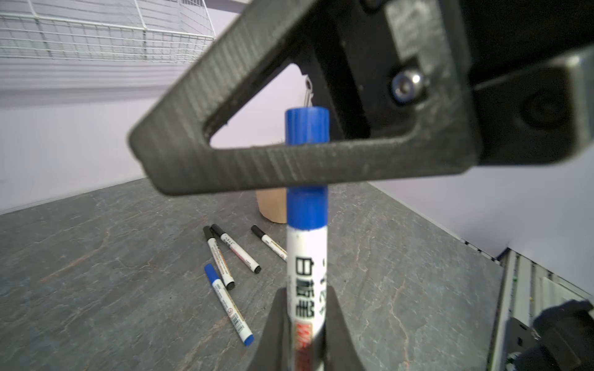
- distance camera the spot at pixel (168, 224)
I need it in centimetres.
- 42.0 cm
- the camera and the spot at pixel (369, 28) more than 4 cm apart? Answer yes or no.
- Yes
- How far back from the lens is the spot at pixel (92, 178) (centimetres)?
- 47.0 cm
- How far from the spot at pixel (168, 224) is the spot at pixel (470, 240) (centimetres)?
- 74.9 cm
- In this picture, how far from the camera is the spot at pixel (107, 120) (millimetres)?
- 453 mm
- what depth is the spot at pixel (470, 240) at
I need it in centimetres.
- 57.2 cm
